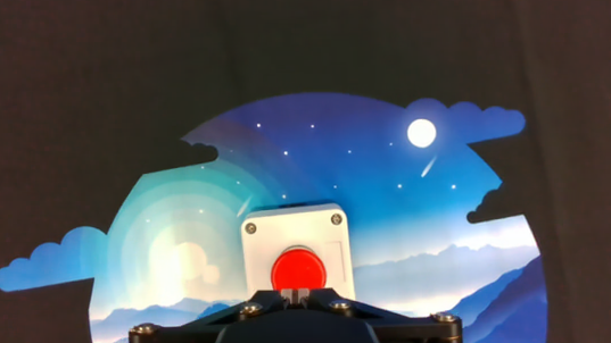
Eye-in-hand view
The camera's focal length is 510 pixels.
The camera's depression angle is 87 degrees.
